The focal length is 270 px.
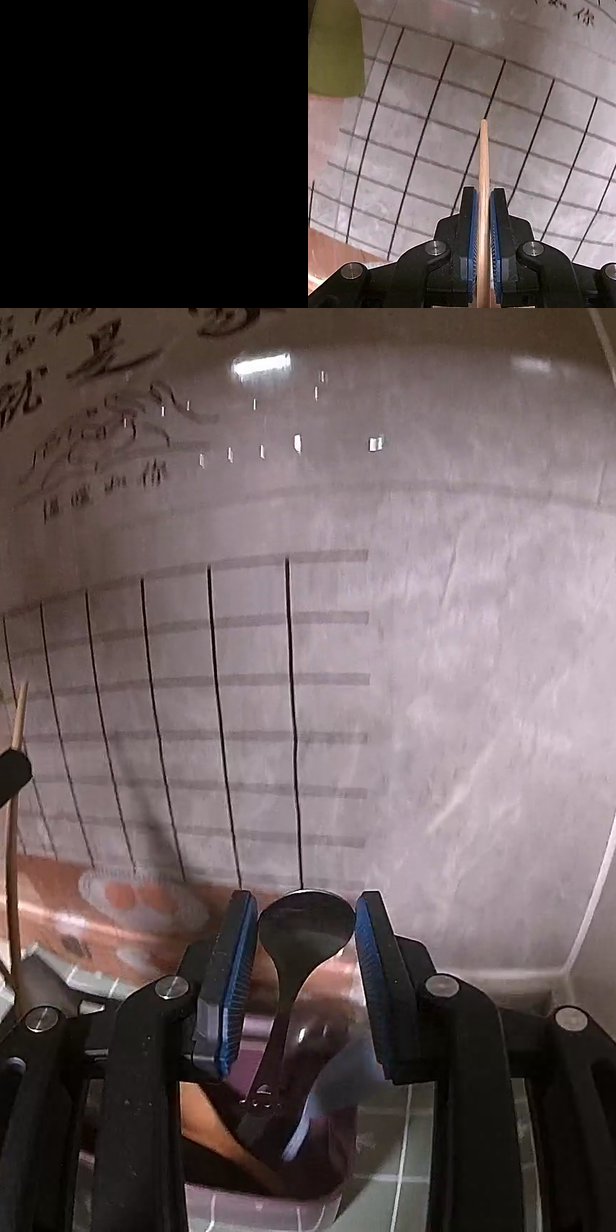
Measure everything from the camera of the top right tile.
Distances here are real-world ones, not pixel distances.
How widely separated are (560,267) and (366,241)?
0.193m

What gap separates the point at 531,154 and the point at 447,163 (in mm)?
64

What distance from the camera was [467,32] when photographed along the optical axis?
186 millimetres

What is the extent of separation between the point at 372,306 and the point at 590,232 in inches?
8.25

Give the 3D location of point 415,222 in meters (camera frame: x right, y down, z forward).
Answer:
(-0.039, 0.057, 0.216)

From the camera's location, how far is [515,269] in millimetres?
76

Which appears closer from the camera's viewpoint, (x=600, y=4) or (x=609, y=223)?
(x=600, y=4)

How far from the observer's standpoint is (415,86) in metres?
0.194

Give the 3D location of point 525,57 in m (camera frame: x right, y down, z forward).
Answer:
(0.047, -0.072, 0.189)

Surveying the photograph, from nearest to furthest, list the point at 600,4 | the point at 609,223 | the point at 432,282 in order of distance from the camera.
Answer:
the point at 432,282 → the point at 600,4 → the point at 609,223

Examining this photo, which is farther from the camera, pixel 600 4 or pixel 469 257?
pixel 600 4

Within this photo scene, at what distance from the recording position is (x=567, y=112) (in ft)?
0.648

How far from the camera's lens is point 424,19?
0.184 m

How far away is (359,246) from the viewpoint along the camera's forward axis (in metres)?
0.222

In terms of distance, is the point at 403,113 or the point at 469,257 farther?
the point at 403,113

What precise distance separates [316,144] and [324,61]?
0.069 meters

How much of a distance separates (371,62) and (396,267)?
16.3 cm

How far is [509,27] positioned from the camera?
0.605ft

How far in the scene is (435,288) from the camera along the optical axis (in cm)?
7.0

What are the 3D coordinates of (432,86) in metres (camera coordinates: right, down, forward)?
(-0.022, -0.050, 0.194)

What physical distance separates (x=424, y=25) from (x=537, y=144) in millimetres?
125

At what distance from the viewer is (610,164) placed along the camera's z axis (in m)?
0.206

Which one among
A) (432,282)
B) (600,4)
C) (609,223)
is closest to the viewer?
(432,282)
